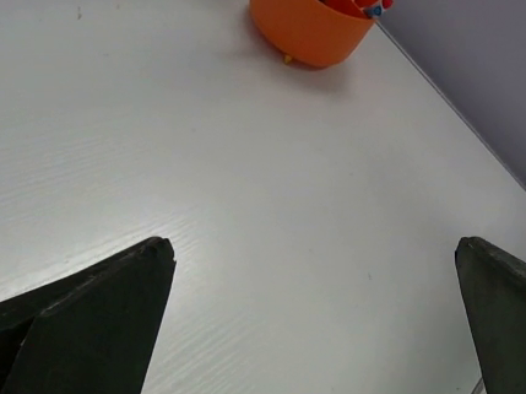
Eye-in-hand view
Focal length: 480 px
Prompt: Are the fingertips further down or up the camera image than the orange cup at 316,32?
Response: Down

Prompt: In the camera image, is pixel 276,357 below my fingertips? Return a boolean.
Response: True

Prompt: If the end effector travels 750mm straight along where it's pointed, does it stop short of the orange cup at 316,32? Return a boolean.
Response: False

